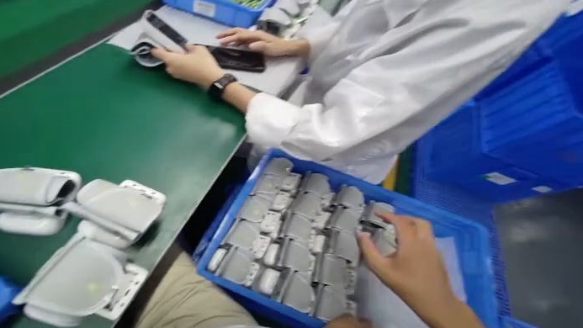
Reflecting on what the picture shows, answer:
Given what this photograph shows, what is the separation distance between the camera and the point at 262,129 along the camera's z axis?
0.419 meters

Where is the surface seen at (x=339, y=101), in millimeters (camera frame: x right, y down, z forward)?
(57, -110, 408)

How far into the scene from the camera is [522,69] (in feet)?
5.320

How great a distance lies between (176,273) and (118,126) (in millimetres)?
365

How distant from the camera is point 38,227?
20.8cm

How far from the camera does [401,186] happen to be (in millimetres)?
1786

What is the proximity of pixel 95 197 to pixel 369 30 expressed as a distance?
1.672ft

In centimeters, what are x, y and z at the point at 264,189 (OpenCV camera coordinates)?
(-5.7, 7.3, 57.4)

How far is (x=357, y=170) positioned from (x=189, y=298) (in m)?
0.542

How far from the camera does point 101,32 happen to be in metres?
0.507

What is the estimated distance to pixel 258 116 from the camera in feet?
1.345

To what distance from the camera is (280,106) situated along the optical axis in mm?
426

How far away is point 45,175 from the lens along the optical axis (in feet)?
0.647

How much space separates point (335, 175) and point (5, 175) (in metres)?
0.637

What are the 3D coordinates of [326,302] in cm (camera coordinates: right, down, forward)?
(5.9, 33.1, 50.1)

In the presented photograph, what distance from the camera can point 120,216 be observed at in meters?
0.206
